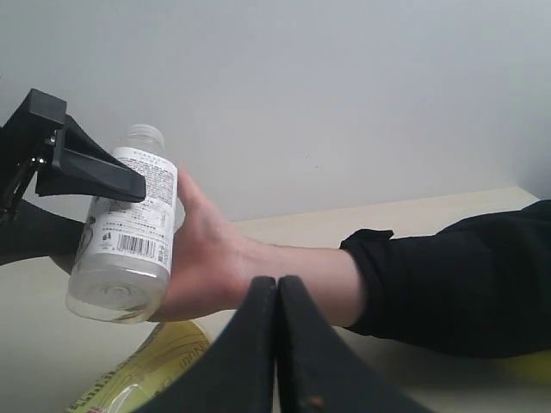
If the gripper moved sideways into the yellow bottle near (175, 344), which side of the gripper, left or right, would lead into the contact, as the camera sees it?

left

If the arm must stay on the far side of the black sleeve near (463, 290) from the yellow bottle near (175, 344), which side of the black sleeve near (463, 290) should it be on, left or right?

right

